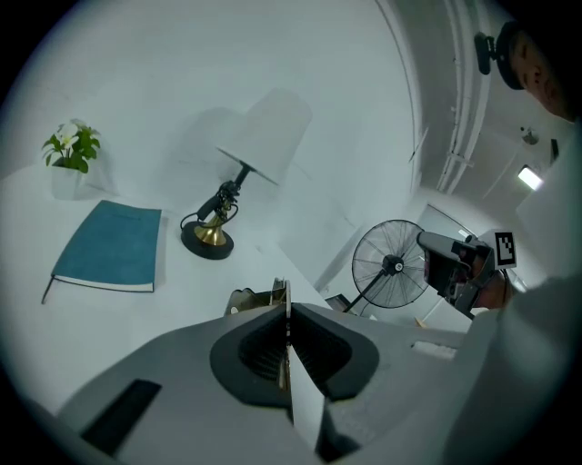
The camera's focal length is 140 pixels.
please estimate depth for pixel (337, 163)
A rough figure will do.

Around 58 centimetres.

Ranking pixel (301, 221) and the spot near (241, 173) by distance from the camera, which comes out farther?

That would be pixel (301, 221).

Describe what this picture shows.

A wrist or gripper camera looks over a white table with a potted plant, a teal book and a tilted lamp, while a large fan, a second gripper-like device and part of a person appear on the right.

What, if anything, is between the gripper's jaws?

It doesn't appear to be holding anything.

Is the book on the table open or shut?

The book is shut.

